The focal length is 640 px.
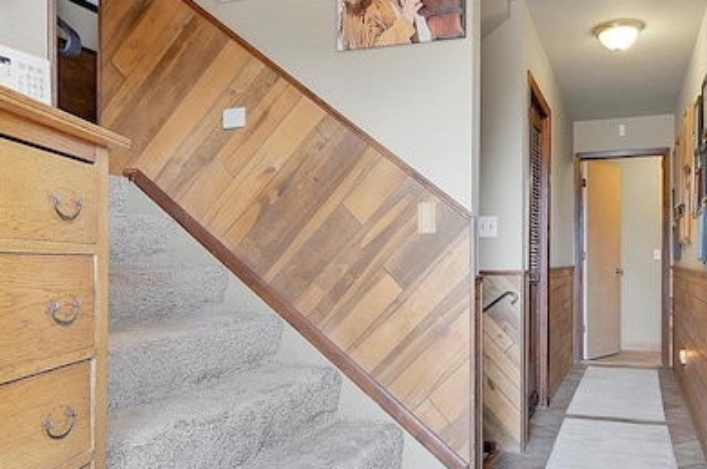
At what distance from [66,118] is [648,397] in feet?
15.6

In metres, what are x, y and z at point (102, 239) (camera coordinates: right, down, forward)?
(-0.50, 0.01, 1.25)

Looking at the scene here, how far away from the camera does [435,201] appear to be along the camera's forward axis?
242 centimetres

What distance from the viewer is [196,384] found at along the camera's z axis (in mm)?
2109

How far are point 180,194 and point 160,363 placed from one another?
3.38ft

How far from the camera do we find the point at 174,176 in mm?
2804

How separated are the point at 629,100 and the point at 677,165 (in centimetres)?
73

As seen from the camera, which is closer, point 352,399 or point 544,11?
point 352,399

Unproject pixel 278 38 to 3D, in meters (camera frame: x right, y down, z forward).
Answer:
(-0.31, -0.81, 2.68)

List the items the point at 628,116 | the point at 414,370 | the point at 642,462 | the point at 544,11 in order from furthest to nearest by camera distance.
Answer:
the point at 628,116, the point at 544,11, the point at 642,462, the point at 414,370

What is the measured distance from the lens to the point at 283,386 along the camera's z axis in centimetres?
216

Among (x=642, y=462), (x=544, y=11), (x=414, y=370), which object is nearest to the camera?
(x=414, y=370)

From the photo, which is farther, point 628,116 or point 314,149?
point 628,116

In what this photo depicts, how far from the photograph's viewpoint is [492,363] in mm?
3685

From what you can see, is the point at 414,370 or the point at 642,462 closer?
the point at 414,370

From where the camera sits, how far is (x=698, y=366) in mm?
3701

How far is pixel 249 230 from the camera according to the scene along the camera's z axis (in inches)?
105

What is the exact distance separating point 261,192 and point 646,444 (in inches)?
102

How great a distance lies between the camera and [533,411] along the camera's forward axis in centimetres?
434

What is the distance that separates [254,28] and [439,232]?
119 centimetres

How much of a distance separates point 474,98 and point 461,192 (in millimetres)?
356

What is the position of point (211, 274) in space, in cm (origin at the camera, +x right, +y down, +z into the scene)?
(-59, 17, 262)

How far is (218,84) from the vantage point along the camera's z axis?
2.77m
